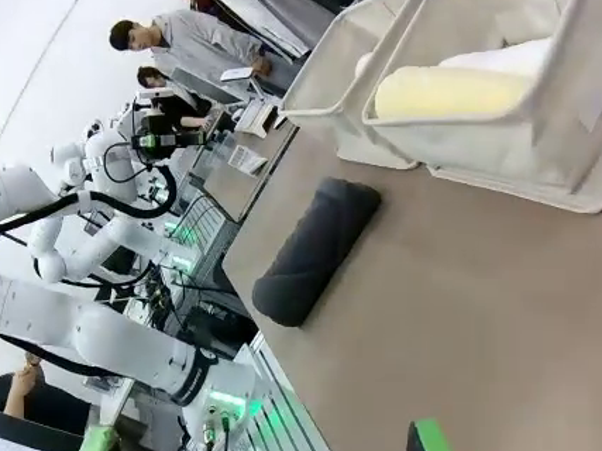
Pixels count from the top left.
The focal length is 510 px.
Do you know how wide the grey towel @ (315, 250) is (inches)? Approximately 3.0 inches
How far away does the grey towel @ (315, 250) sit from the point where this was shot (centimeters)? Approximately 66.1 centimeters
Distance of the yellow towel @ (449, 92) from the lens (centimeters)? Approximately 40.2 centimeters
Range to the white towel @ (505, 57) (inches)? Approximately 16.6 inches
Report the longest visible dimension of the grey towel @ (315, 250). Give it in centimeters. Approximately 21.3 centimeters
